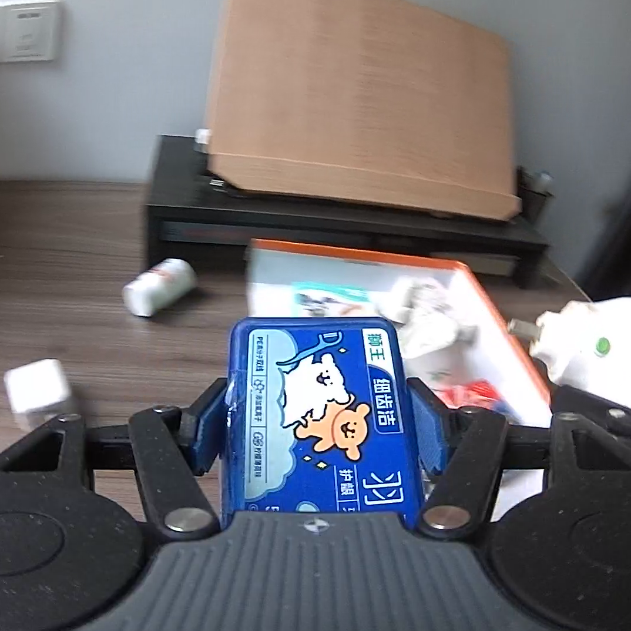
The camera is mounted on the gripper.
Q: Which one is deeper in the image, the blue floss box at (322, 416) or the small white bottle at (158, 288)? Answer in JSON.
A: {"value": "small white bottle"}
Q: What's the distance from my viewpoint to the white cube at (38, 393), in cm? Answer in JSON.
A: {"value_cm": 23.8}
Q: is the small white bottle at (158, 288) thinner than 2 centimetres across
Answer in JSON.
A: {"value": false}
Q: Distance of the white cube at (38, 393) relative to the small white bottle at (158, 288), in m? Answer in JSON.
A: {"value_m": 0.141}
